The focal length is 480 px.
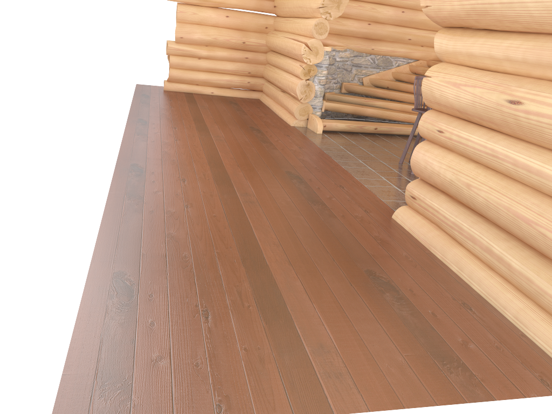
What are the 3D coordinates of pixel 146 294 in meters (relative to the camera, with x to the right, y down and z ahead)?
(-0.86, 0.58, 3.19)

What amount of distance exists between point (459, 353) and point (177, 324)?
1.76 meters

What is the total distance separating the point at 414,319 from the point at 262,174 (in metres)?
3.16

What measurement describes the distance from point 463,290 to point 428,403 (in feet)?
4.78

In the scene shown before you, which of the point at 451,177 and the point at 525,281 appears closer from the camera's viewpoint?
the point at 525,281

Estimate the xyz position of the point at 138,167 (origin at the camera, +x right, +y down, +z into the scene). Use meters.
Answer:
(-1.64, -0.47, 5.69)

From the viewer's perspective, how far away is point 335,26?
32.2ft

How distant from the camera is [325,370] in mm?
2693

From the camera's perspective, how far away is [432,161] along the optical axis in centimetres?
456

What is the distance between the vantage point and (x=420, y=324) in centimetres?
324

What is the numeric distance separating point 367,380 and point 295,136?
6.11 meters

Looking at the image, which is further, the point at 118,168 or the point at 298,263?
the point at 118,168

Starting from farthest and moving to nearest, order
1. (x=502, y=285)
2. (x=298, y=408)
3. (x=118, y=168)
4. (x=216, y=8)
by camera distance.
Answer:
(x=216, y=8) > (x=118, y=168) > (x=502, y=285) > (x=298, y=408)

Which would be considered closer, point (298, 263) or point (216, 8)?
point (298, 263)

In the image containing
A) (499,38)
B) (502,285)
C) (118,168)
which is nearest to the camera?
(502,285)

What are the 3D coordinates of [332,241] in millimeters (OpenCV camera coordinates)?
(519, 312, 4364)

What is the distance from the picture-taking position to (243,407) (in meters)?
2.36

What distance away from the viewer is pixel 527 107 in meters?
3.40

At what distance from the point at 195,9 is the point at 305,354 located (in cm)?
993

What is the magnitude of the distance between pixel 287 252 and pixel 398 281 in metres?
0.93

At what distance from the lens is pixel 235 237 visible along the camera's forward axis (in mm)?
4179

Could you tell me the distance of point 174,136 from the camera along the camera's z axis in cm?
730

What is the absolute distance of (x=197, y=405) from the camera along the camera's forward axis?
92.0 inches
